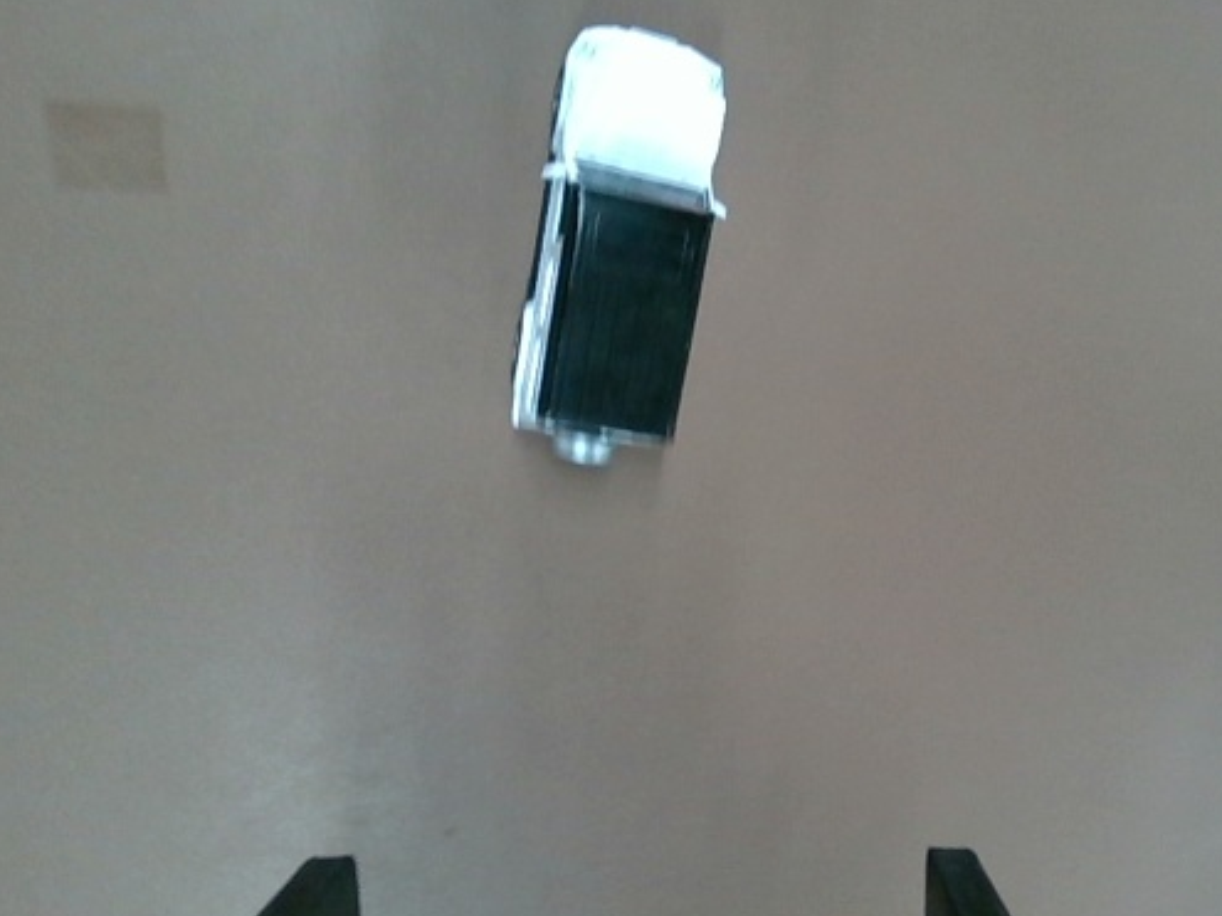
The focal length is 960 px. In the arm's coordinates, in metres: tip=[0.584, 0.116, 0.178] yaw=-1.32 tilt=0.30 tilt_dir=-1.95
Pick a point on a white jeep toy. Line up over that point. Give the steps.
White jeep toy: pixel (620, 253)
Going straight down, the gripper lands at: (549, 551)
Gap right in the image ≈ 0.023 m
Gap up in the image ≈ 0.102 m
Image right, in the arm's axes = (cos(yaw), sin(yaw)) = (cos(-1.32), sin(-1.32)) = (0.248, -0.969)
Image up, in the arm's axes = (-sin(yaw), cos(yaw)) = (0.969, 0.248)
Move = gap right * image right + gap up * image up = 0.023 * (0.248, -0.969) + 0.102 * (0.969, 0.248) = (0.105, 0.003) m
Target = tip + move = (0.584, 0.116) + (0.105, 0.003) = (0.689, 0.119) m
Length of the move = sqrt(0.105^2 + 0.003^2) = 0.105 m
Lined up before the move (within 0.02 m)? 0.105 >= 0.02, so no
